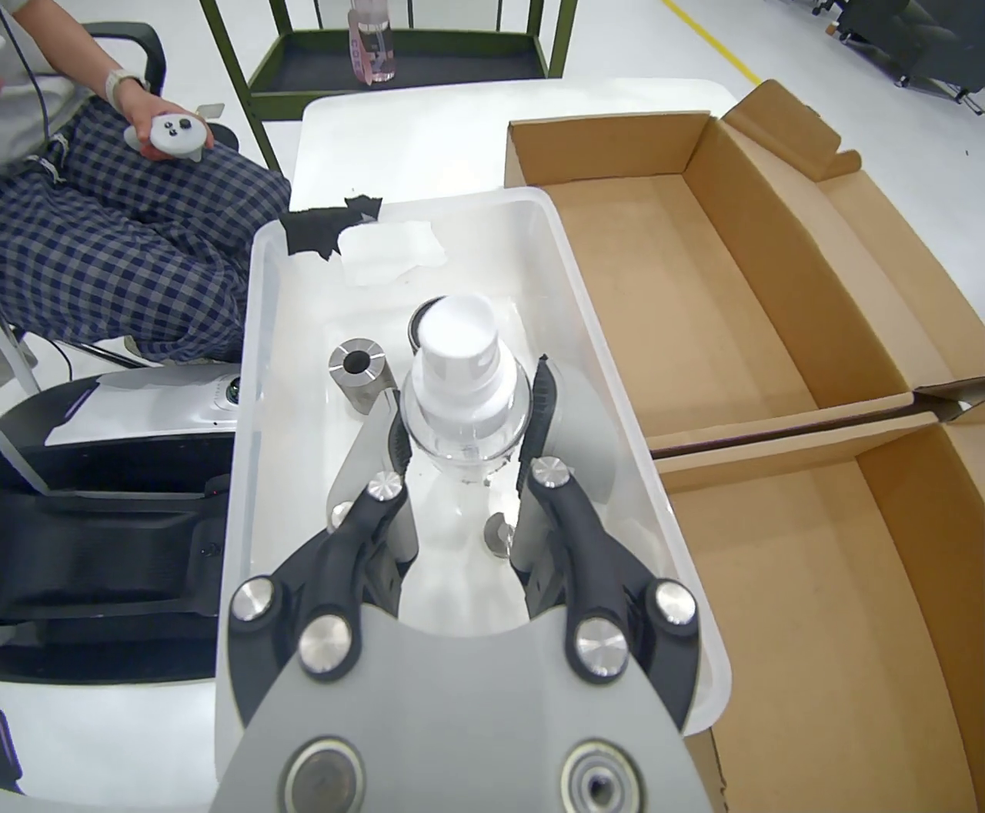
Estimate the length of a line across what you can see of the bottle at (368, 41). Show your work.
True span ≈ 9.2 cm
Opposite edges: (351, 43), (393, 39)
Span in the image = √((393 - 351)² + (43 - 39)²) = 42 px
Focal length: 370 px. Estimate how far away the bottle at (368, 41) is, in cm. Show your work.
Depth = focal length · true span / span in the image = 370 · 9.2 / 42 = 81.0 cm
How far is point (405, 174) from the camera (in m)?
0.403
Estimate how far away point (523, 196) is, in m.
0.245
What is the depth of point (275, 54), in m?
0.818
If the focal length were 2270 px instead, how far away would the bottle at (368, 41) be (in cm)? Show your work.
Depth = focal length · true span / span in the image = 2270 · 9.2 / 42 = 497.2 cm
